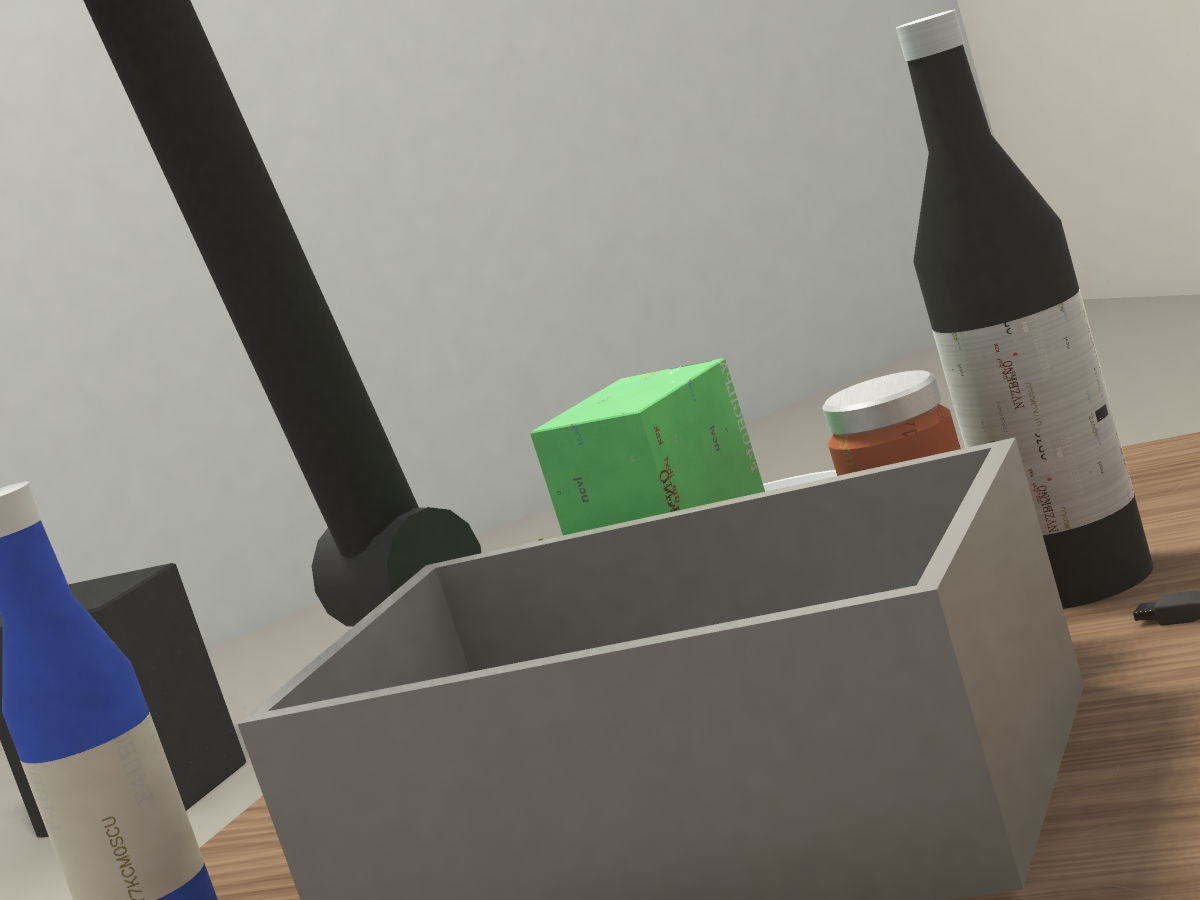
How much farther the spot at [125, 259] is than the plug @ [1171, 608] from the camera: 3297 millimeters.
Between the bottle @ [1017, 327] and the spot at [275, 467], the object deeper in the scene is the spot at [275, 467].
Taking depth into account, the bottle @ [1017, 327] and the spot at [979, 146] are 91 millimeters apart.
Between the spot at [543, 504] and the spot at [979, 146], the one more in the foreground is the spot at [979, 146].
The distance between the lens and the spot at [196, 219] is 1126 millimeters.
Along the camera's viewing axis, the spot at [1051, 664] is 928 millimeters out.
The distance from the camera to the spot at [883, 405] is 1005 millimeters.
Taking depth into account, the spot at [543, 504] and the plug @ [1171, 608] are 3752 millimeters apart.
